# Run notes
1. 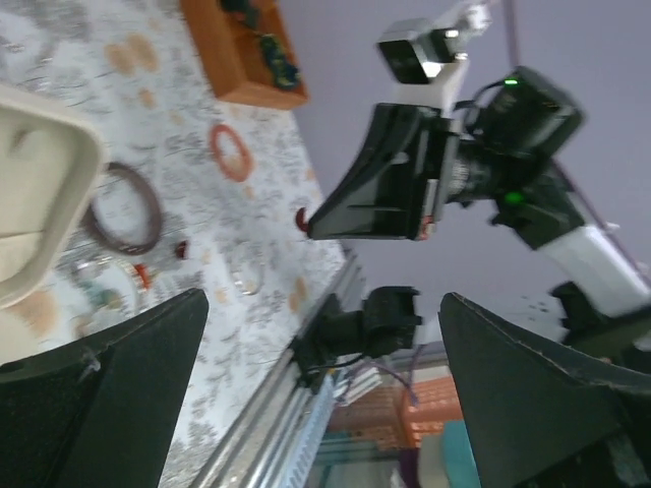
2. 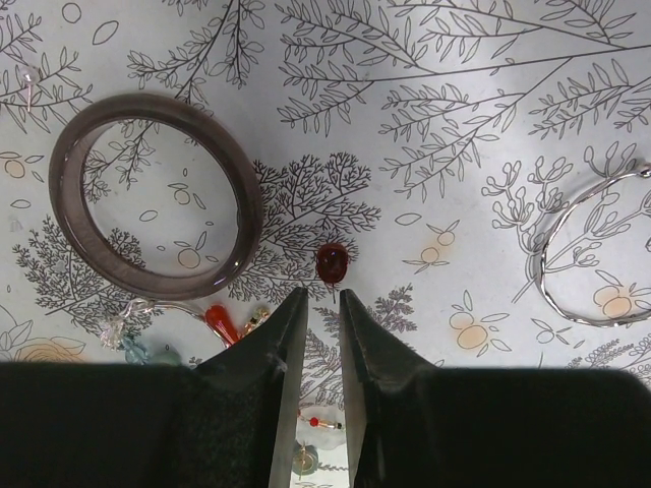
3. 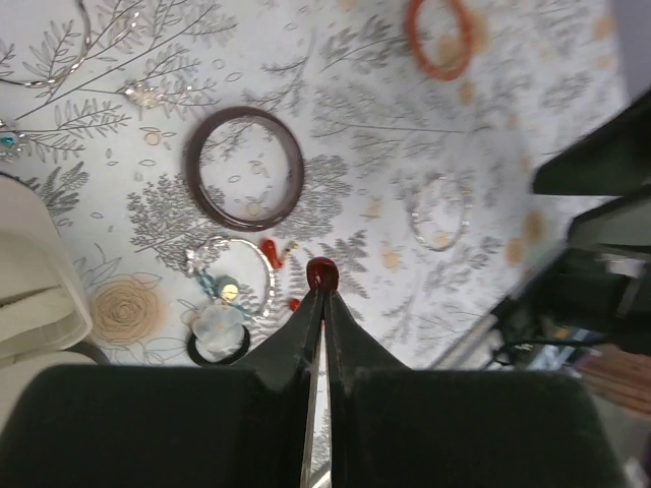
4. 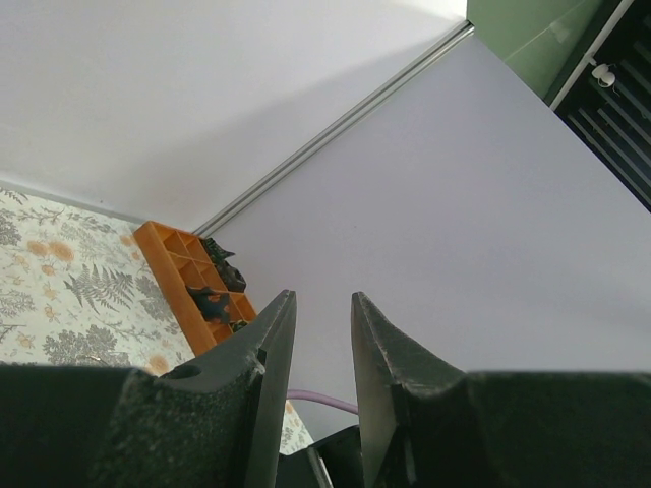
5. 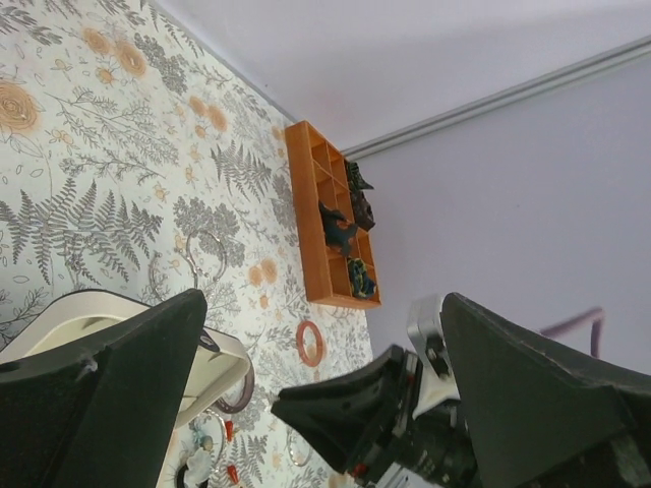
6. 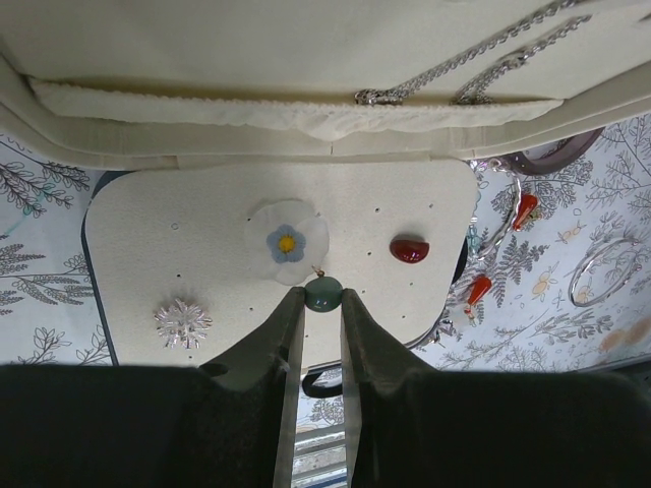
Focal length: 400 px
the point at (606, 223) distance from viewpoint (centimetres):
28.0
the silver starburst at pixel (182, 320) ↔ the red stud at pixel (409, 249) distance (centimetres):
9.6
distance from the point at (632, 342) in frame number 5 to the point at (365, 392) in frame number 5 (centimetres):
71.8
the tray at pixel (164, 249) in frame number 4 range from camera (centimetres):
80.7
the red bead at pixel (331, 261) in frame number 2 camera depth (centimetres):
15.1
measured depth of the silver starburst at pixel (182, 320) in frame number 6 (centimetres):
15.1
